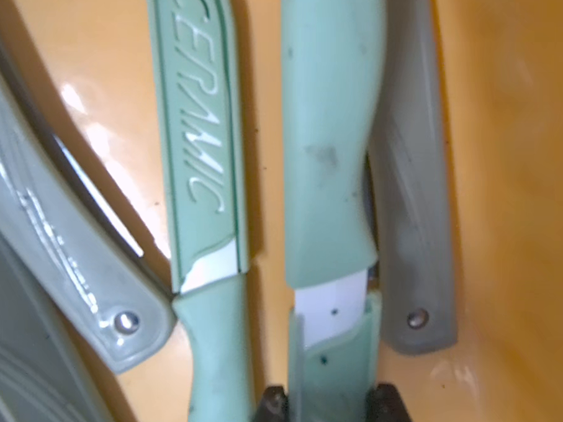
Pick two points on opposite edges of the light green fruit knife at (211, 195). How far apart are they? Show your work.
Actual size ≈ 1.8 cm
Edge pixels: (166, 200), (244, 193)
Size in pixels = √((244 - 166)² + (200 - 193)²) = 78 px
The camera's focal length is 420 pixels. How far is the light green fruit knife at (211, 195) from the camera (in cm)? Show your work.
Distance from the camera = focal length × actual size / size in pixels = 420 × 1.8 / 78 = 9.7 cm
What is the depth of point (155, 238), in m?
0.106
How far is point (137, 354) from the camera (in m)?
0.104
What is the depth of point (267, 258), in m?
0.110
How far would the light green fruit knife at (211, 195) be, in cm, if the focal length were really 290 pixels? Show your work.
Distance from the camera = focal length × actual size / size in pixels = 290 × 1.8 / 78 = 6.7 cm
